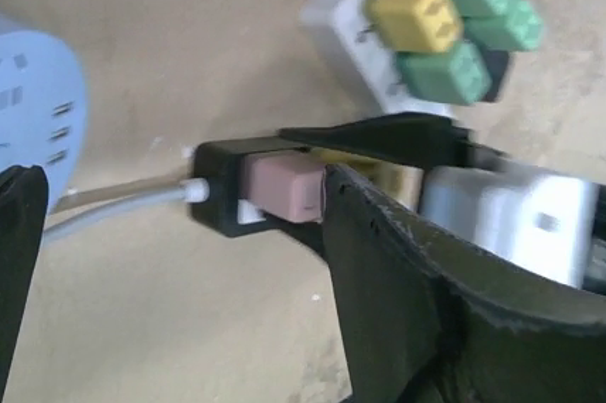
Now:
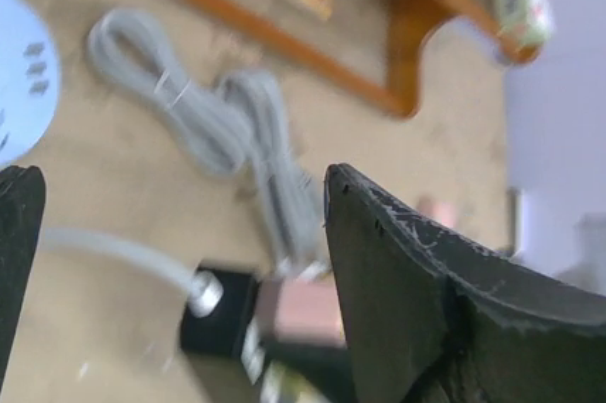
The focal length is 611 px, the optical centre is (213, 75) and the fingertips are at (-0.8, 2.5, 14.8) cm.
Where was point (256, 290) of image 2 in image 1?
[238, 163]
